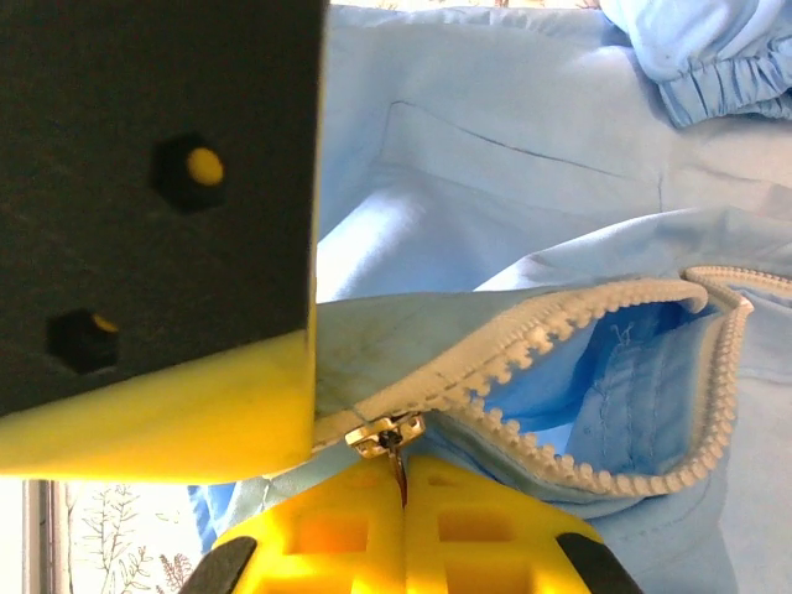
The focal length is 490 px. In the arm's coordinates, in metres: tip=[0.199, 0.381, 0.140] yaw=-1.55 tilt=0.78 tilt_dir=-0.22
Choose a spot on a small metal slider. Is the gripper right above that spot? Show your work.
Small metal slider: pixel (386, 433)
Where the gripper would land: (341, 467)
Offset right in the image ≈ -0.007 m (measured in the arm's xy plane; from this camera angle, the point appears right of the landing spot)
Offset up in the image ≈ 0.008 m
Image right, in the arm's axes = (cos(yaw), sin(yaw)) = (cos(-1.55), sin(-1.55)) = (0.021, -1.000)
Image up, in the arm's axes = (-sin(yaw), cos(yaw)) = (1.000, 0.021)
Move = offset right · image right + offset up · image up = -0.007 · (0.021, -1.000) + 0.008 · (1.000, 0.021) = (0.008, 0.007) m
Target = tip + move = (0.199, 0.381) + (0.008, 0.007) = (0.207, 0.388) m
Length of the move = √(0.008² + 0.007²) = 0.011 m
Lined up (within 0.02 m)? 0.011 < 0.02, so yes
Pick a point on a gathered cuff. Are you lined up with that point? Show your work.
Gathered cuff: pixel (724, 74)
Where the gripper would land: (341, 467)
Offset right in the image ≈ 0.207 m
Offset up in the image ≈ 0.205 m
Image right, in the arm's axes = (cos(yaw), sin(yaw)) = (cos(-1.55), sin(-1.55)) = (0.021, -1.000)
Image up, in the arm's axes = (-sin(yaw), cos(yaw)) = (1.000, 0.021)
Move = offset right · image right + offset up · image up = 0.207 · (0.021, -1.000) + 0.205 · (1.000, 0.021) = (0.209, -0.203) m
Target = tip + move = (0.199, 0.381) + (0.209, -0.203) = (0.408, 0.178) m
Length of the move = √(0.209² + (-0.203)²) = 0.291 m
Lined up (within 0.02 m)? 0.291 ≥ 0.02, so no
